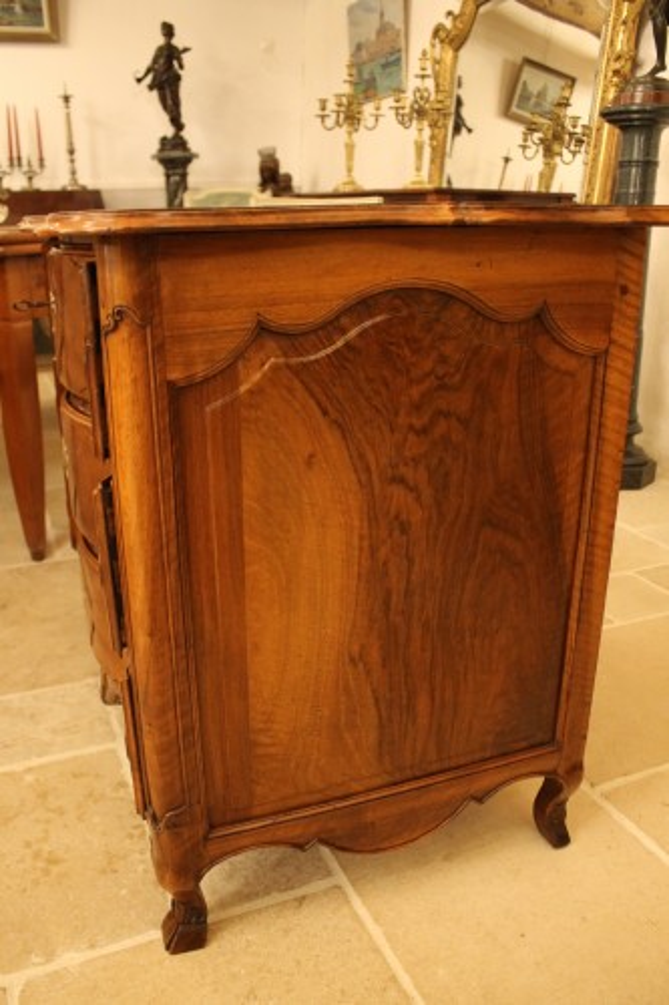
**Now find how far the walnut chest of drawers at (342, 507) is from the carved side panel at (380, 545). Give it in meters.**
0.07

**Is it the walnut chest of drawers at (342, 507) or the candlestick at (418, 115) that's farther from the camera?**
candlestick

**Any idea how wide the carved side panel at (380, 545) is in meters?**
0.49

**how long is the candlestick at (418, 115)
Give it in meters.**
0.46

